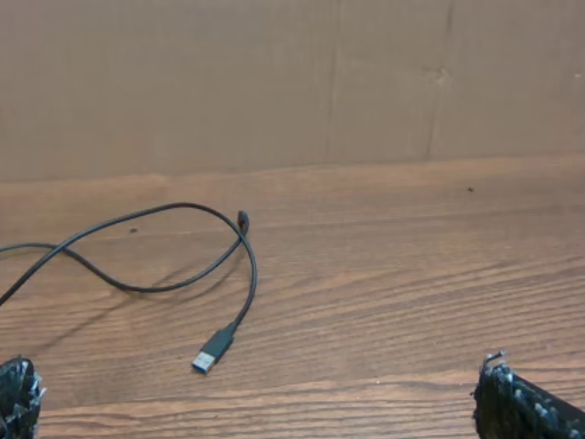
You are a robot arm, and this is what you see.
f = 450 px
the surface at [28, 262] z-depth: 42 cm
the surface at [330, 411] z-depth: 29 cm
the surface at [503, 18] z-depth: 59 cm
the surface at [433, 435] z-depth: 27 cm
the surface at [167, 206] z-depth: 52 cm
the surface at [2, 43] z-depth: 51 cm
